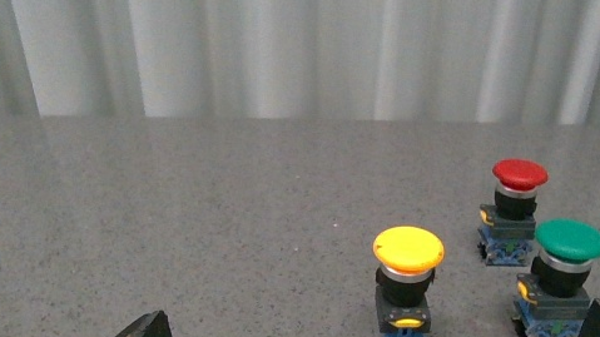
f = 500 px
The width of the yellow cap at column 406, row 248 is 0.039 meters.
In camera coordinates, the green button has a depth of 0.280 meters.
The real-world distance between the green button at column 570, row 241 and the yellow cap at column 406, row 248 is approximately 0.093 meters.
